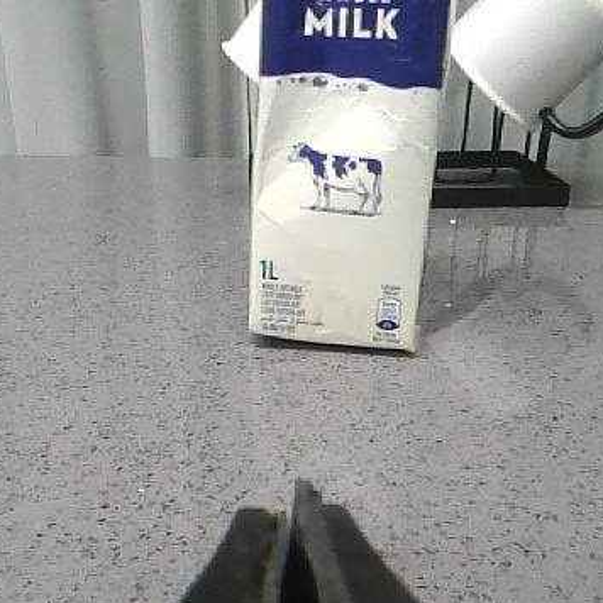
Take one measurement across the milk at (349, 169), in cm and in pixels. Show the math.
True span ≈ 7.2 cm
Edge pixels: (254, 163), (433, 175)
Span in the image = √((433 − 254)² + (175 − 163)²) = 179 px
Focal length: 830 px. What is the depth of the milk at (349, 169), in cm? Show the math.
Distance = focal length × true span / span in the image = 830 × 7.2 / 179 = 33.4 cm
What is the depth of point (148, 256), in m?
0.492
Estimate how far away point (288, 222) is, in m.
0.341
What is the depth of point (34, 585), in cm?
22.7
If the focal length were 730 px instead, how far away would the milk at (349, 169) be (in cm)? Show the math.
Distance = focal length × true span / span in the image = 730 × 7.2 / 179 = 29.4 cm
